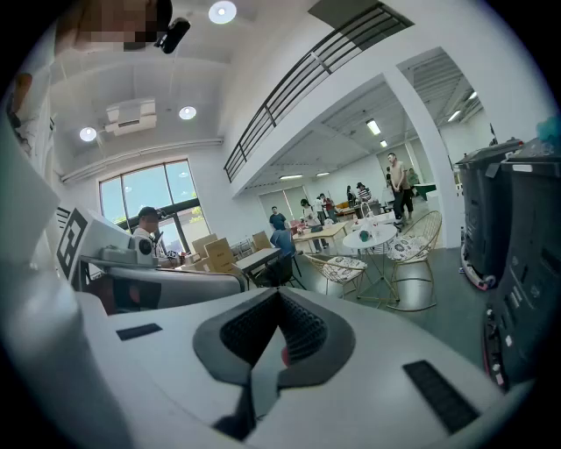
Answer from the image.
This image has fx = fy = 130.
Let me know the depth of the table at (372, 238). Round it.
0.9m

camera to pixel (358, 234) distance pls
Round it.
1.2m

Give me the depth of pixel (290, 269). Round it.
1.5m

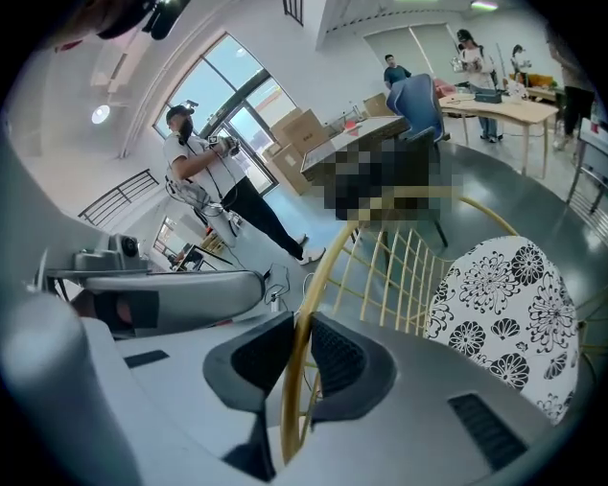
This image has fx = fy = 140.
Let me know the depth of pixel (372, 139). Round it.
0.6m

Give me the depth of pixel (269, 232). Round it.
1.2m

